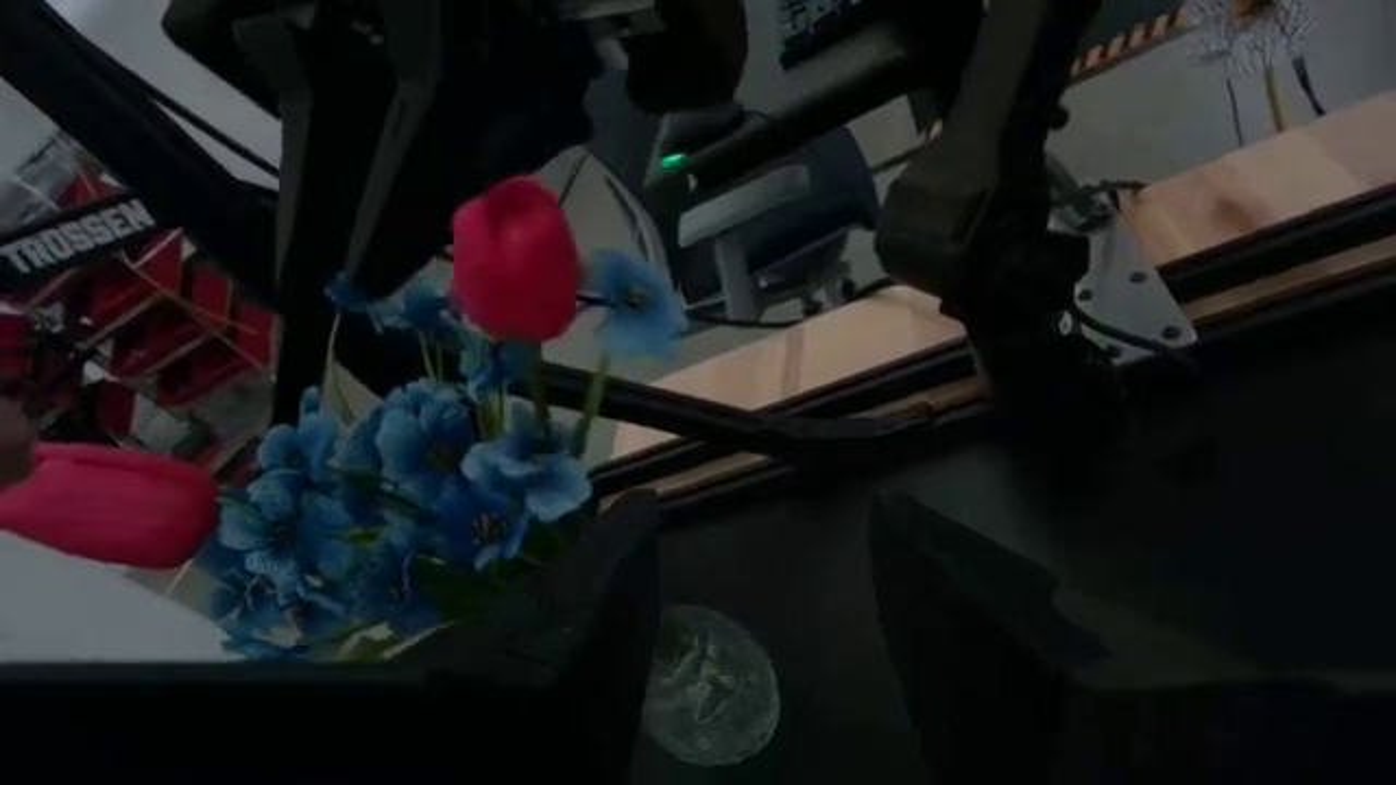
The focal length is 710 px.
What's the red tulip at x=515, y=284's width, in centimetres?
3.3 centimetres
What depth does the camera see the red tulip at x=515, y=284 at, in centimetres?
18.3 centimetres
Which one is less deep in the scene, the vase at x=714, y=694 or the blossom at x=642, y=328?
the blossom
